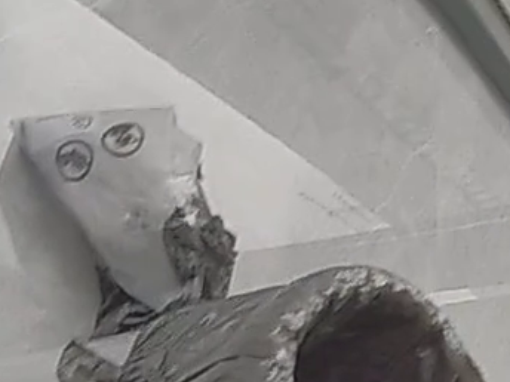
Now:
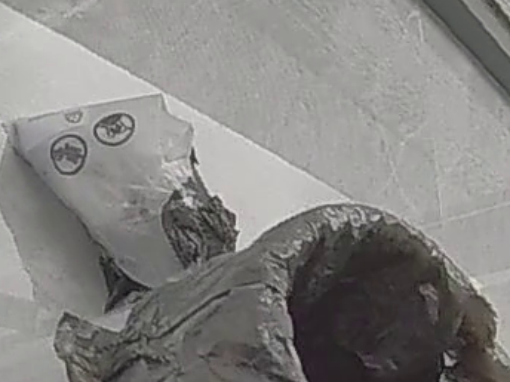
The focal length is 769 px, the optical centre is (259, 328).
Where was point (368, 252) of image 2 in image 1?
[372, 314]
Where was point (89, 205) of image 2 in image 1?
[90, 213]
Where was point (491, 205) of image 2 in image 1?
[487, 226]
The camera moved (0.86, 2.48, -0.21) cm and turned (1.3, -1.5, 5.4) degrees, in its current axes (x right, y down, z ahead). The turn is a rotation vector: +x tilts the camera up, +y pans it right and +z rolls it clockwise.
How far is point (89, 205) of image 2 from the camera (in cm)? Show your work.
In image 1: (90, 213)
Lens distortion: small
Without the rotation = (90, 213) rotated by (-1.3, 1.5, -5.4) degrees = (102, 247)
Shift in y = 247 − 205 = 42 px
Pixels from centre = 247 − 328 = -81 px
Depth = (focal length × move down − pixels from centre × move ahead) / shift = (769 × 2.48 − (-81) × (-0.21)) / 42 = (1907.12 − 17.01) / 42 = 1890.11 / 42 = 45.0 cm
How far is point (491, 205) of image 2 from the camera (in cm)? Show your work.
In image 1: (487, 226)
Lens distortion: too large to triangulate
Estimated depth ≈ 109.4 cm
